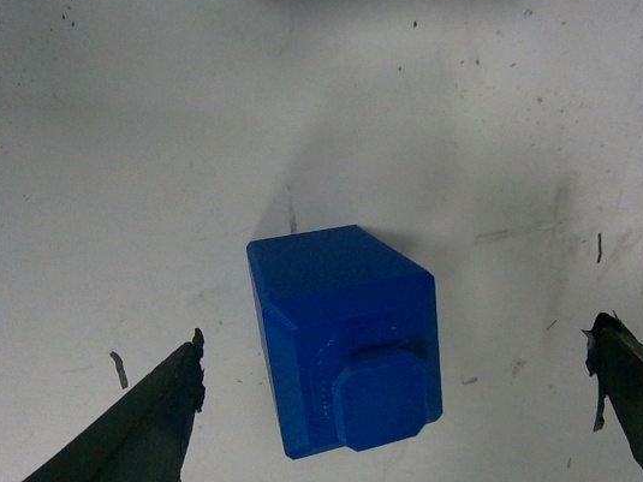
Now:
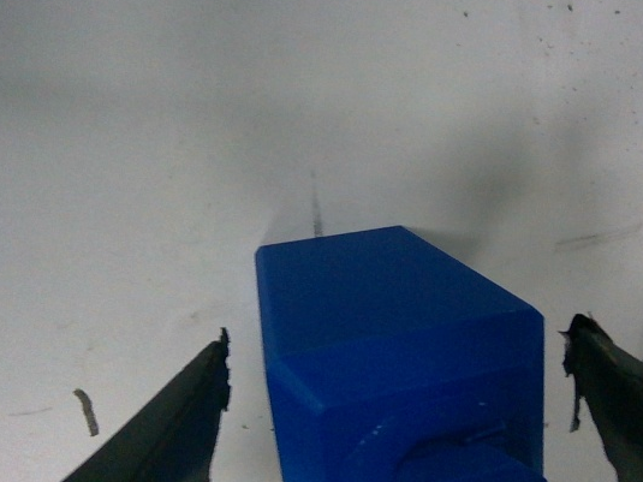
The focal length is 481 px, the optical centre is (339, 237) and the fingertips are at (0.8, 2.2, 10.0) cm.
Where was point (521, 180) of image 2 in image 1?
[446, 189]
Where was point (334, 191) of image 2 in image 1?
[305, 199]
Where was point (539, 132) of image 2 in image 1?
[458, 153]
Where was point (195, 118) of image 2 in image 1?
[203, 145]
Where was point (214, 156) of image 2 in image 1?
[216, 173]
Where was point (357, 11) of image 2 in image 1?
[320, 68]
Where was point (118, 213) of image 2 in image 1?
[145, 217]
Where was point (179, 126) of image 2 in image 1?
[191, 151]
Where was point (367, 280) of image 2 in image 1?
[327, 263]
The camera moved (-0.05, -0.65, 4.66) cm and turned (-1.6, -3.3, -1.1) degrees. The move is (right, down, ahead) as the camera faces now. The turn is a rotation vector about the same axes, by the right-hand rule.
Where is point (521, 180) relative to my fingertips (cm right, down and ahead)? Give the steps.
Same point in image 1: (446, 189)
Lens distortion: small
With the camera's turn undone = (446, 189) rotated by (1.6, 3.3, 1.1) degrees = (477, 177)
Shift in x = 477 - 521 = -44 px
Pixels from centre = 477 - 339 = 138 px
Depth = (focal length * move right - pixels from centre * move ahead) / shift = (481 * (-0.05) - 138 * 4.66) / (-44) = (-24.05 - 643.08) / (-44) = -667.13 / (-44) = 15.2 cm
Right of the camera = (x - centre x) * depth / focal length = (521 - 339) * 15.2 / 481 = 5.8 cm
Down from the camera = (y - centre y) * depth / focal length = (180 - 237) * 15.2 / 481 = -1.8 cm
From the fingertips = (right, down, depth) - fingertips = (5.8, -1.8, 15.2) - (0.8, 2.2, 10.0) = (5.0, -4.0, 5.2) cm
Would closing now pinch that exact spot? no
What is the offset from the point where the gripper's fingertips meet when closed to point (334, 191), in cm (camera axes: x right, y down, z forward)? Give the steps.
Same point in image 1: (305, 199)
Lens distortion: small
With the camera's turn undone = (305, 199) rotated by (1.6, 3.3, 1.1) degrees = (334, 185)
Shift in y = 185 - 191 = -6 px, too small to triangulate
Depth by eye ~ 13.7 cm
Right of the camera = (x - centre x) * depth / focal length = (334 - 339) * 13.7 / 481 = -0.1 cm
Down from the camera = (y - centre y) * depth / focal length = (191 - 237) * 13.7 / 481 = -1.3 cm
From the fingertips = (right, down, depth) - fingertips = (-0.1, -1.3, 13.7) - (0.8, 2.2, 10.0) = (-0.9, -3.5, 3.7) cm
Would closing now pinch that exact spot? no
